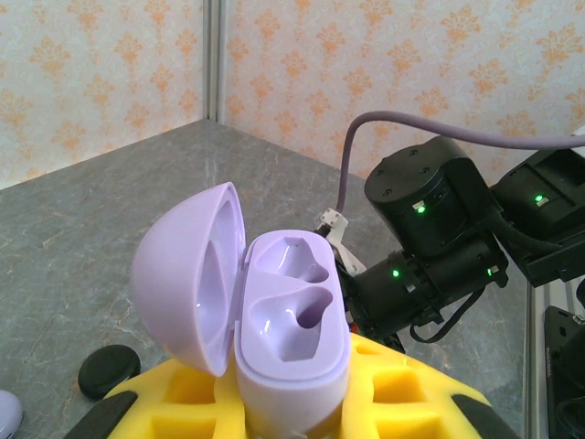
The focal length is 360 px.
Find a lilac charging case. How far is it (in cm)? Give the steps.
Location: (206, 294)
Endpoints: (160, 217), (346, 387)
Size in the image = sqrt((346 - 160)^2 + (387 - 217)^2) = 252 px
Physical size ≈ 4.3 cm
Depth = focal length * physical size / size in the image = 360 * 4.3 / 252 = 6.1 cm
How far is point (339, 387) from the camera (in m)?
0.058
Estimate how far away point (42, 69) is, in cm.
53.0
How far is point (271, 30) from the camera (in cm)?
72.1
